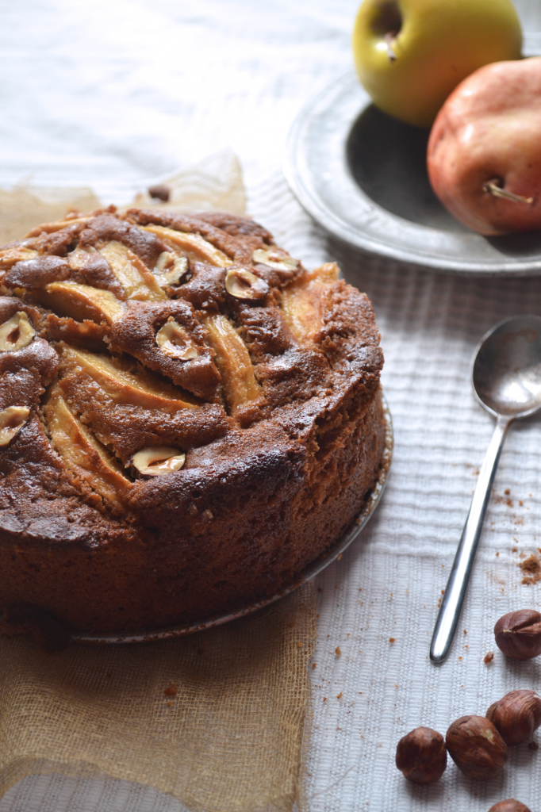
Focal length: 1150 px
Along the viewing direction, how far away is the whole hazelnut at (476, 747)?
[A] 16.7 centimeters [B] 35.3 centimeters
B

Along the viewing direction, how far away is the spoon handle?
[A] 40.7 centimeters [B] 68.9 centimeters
A

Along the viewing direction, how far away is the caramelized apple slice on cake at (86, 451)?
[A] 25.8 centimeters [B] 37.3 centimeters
B

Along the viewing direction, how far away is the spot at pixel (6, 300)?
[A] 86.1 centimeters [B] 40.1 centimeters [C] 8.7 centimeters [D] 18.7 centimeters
B

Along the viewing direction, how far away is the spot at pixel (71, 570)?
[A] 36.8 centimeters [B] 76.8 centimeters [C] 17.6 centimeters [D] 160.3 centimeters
A

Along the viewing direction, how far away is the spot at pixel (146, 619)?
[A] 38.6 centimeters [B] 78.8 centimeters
A

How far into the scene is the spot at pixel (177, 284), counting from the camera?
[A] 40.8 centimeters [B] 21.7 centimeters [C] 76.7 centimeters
A

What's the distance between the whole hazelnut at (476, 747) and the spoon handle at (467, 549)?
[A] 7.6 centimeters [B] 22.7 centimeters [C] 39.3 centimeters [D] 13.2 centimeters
A

